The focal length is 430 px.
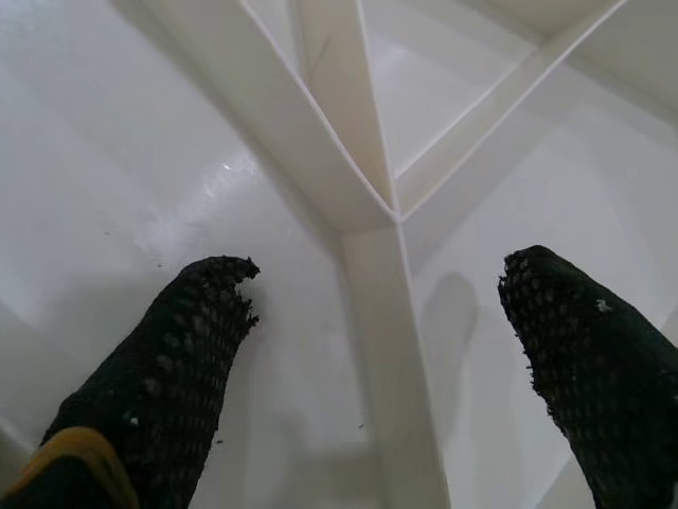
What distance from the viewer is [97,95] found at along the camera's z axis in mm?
98

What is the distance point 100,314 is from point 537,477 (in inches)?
5.46

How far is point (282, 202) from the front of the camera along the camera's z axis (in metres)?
0.11

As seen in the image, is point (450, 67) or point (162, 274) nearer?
point (162, 274)

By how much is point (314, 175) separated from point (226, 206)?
0.02m

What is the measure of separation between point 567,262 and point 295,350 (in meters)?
0.07

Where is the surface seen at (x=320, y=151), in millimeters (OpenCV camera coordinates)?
(-4, -22, 96)

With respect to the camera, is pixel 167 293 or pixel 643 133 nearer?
pixel 167 293

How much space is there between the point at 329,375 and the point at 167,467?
0.06m

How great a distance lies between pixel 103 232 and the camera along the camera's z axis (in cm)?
9.6

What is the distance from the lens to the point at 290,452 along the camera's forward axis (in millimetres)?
107

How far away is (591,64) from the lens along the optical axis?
6.79 inches

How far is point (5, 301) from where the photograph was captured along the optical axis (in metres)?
0.09

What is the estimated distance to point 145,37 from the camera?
0.10 meters

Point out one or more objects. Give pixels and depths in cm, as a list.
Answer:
- smooth rib [397, 349]: 10.4 cm

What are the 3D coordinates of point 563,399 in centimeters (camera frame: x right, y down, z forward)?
(4.1, 2.8, 7.7)

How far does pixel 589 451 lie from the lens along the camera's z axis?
0.07 m
